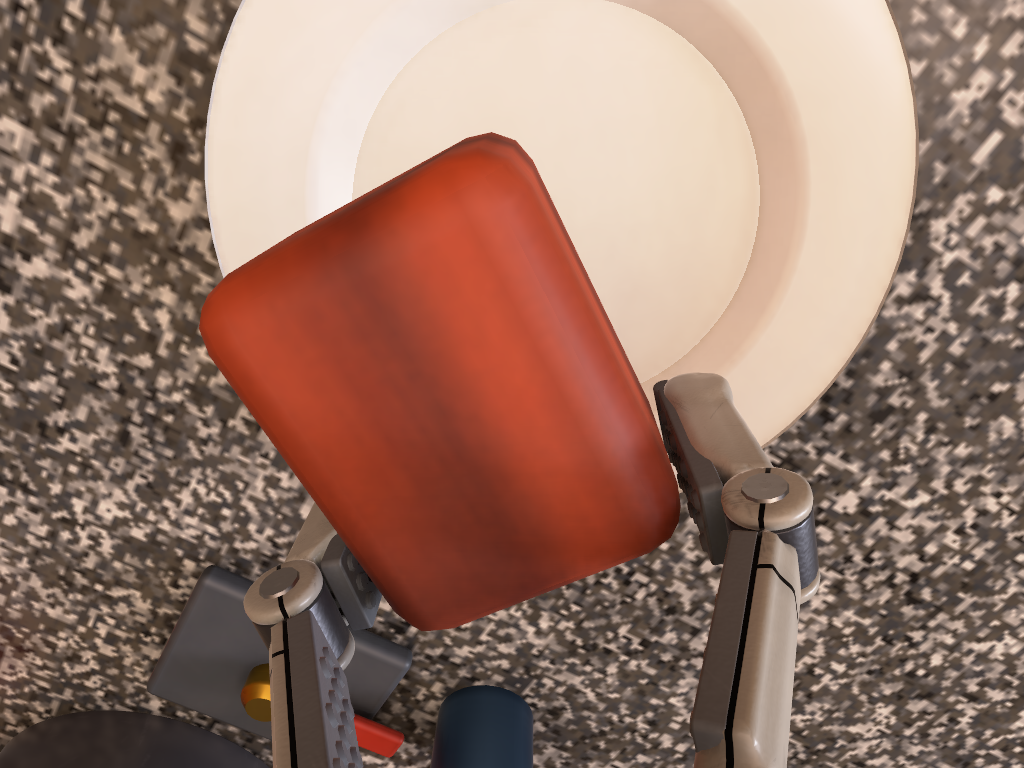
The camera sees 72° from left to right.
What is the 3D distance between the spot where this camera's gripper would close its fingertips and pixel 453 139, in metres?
0.173

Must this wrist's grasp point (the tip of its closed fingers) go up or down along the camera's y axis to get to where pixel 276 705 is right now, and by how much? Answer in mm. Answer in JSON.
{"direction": "down", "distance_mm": 22}

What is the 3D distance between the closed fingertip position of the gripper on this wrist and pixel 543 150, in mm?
169

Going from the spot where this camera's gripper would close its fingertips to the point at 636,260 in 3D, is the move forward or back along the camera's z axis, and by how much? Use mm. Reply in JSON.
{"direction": "forward", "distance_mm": 150}

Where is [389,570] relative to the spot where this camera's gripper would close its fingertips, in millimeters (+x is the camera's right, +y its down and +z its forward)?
(-21, 10, -25)

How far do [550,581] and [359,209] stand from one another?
0.059 m

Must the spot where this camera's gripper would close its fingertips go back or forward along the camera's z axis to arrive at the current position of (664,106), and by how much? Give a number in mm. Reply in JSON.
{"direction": "forward", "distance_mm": 124}

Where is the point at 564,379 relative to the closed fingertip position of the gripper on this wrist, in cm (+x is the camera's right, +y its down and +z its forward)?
(0.4, -1.8, -3.8)

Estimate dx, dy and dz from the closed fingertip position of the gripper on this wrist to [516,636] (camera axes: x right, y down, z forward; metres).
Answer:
(0.000, 0.119, 0.251)

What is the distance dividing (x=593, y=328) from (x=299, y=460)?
0.045 metres

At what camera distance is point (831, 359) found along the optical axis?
11.08 inches

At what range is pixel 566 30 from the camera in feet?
0.796

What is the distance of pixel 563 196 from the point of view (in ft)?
0.880

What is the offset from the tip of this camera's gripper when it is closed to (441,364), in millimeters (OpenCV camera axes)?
(-12, -20, -38)

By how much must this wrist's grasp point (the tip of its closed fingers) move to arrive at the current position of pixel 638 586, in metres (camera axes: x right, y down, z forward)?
(0.063, 0.087, 0.232)

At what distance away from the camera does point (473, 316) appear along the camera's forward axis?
0.087 metres

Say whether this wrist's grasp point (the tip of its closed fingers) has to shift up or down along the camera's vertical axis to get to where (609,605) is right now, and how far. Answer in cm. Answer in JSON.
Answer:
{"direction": "down", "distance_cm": 9.9}

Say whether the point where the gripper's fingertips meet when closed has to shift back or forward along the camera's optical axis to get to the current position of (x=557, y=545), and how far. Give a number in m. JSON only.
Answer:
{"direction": "back", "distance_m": 0.028}

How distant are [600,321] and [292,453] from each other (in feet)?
0.154

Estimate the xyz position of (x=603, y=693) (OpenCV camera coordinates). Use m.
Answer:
(0.052, 0.176, 0.397)
